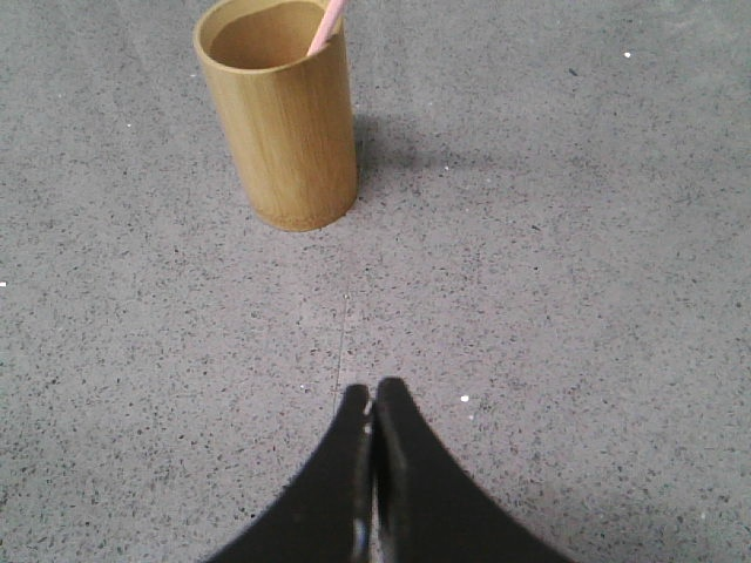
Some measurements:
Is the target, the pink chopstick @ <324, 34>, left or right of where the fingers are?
left

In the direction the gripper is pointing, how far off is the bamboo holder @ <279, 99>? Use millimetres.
217

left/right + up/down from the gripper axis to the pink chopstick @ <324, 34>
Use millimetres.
left 29, up 78

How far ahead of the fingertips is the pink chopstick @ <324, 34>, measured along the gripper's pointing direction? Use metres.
0.221

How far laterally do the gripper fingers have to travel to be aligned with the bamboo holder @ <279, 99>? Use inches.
left 2.1

